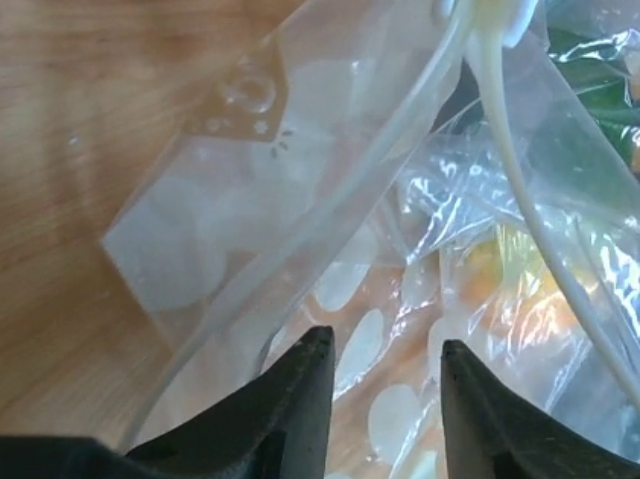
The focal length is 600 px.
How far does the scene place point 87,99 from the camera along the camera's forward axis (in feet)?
0.362

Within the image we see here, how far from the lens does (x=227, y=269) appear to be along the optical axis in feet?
0.473

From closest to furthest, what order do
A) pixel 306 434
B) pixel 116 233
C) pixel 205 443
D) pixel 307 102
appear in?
pixel 205 443, pixel 306 434, pixel 116 233, pixel 307 102

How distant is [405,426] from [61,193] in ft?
0.582

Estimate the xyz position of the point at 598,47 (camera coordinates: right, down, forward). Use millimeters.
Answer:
(86, -59, 178)

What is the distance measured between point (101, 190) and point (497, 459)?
86 millimetres

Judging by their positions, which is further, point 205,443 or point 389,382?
point 389,382

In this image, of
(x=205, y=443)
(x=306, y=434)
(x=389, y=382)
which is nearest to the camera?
(x=205, y=443)

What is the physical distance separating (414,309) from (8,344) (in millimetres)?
140

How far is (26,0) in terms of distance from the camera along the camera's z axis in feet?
0.325

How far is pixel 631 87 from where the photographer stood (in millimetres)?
178

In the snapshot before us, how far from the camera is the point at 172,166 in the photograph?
128 millimetres

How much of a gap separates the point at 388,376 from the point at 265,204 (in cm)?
10.3

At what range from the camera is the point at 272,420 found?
88mm

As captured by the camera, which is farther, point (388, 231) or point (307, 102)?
point (388, 231)

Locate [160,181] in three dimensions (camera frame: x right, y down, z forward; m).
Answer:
(-0.032, -0.012, 0.126)

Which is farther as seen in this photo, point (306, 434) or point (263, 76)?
point (263, 76)

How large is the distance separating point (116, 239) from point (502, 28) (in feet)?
0.310

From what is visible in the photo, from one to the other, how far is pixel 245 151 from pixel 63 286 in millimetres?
48

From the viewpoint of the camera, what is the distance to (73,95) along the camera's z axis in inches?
4.28

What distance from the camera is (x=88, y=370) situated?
127mm

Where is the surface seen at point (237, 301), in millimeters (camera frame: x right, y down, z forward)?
(-19, 15, 144)

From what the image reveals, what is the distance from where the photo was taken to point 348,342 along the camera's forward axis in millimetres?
194
